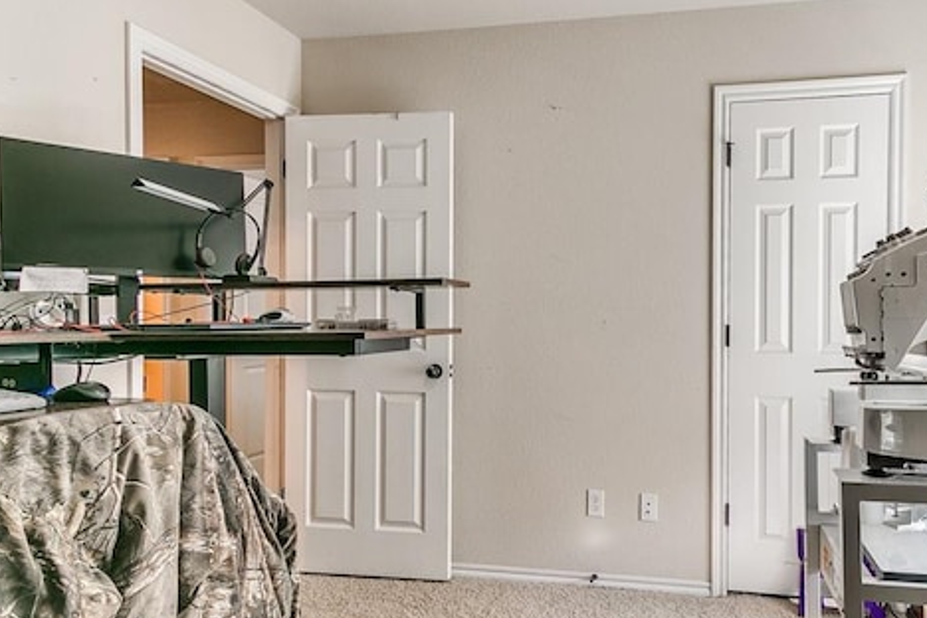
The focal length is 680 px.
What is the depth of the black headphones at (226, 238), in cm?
218.4
